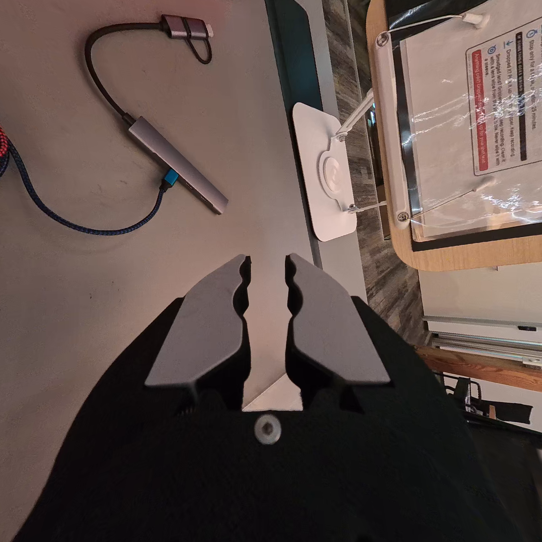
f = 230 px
The z-distance from the camera to the spot at pixel column 496, row 227 is 25 centimeters.
The distance from the camera to the spot at pixel column 139, row 107 is 20 centimeters.
distance from the spot at pixel column 496, row 227 to the spot at pixel column 139, row 107 is roughly 39 centimeters
Comparing the spot at pixel column 350, row 146 with the spot at pixel column 117, row 299, the nearer to the camera is the spot at pixel column 117, row 299.
The distance from the camera to the spot at pixel column 364, row 353 is 7 centimeters.
The spot at pixel column 425, row 161 sits 26 centimeters from the camera.
